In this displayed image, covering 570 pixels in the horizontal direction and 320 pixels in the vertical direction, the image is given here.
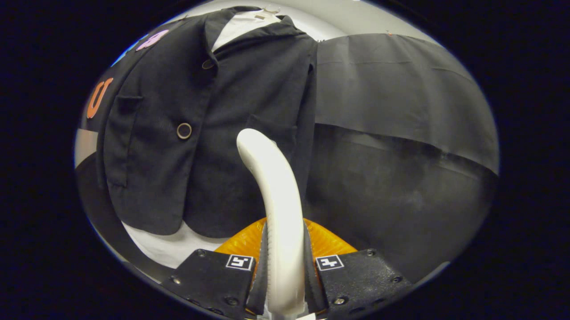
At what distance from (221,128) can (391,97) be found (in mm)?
513

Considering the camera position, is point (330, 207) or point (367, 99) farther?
point (330, 207)

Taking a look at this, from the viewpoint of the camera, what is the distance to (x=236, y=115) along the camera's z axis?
0.653 feet

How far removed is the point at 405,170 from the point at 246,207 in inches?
17.76

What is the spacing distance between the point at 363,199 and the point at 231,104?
48.4 centimetres

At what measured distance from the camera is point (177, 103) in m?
0.14

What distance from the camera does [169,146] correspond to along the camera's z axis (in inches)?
5.93

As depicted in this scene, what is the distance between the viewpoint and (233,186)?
218 millimetres

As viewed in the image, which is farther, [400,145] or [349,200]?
[349,200]

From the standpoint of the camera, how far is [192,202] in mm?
190

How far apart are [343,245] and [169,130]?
0.25m

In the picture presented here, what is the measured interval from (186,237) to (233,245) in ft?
0.69

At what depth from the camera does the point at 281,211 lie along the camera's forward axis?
10.9cm

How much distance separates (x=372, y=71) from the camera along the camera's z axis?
1.234 feet

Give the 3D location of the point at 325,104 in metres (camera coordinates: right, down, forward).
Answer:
(0.151, -0.277, 0.542)

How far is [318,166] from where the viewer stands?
0.58 meters

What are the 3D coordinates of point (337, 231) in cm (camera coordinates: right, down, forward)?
(19.5, 31.8, 48.9)

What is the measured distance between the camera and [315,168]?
59.5 cm

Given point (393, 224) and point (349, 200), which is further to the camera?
point (349, 200)

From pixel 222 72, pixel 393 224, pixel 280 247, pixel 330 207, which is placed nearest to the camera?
pixel 280 247

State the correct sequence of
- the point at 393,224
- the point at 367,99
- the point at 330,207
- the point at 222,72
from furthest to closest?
1. the point at 330,207
2. the point at 367,99
3. the point at 393,224
4. the point at 222,72

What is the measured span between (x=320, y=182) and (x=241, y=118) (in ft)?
1.47

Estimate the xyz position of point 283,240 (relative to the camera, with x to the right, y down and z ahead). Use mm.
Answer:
(-4, 69, 95)
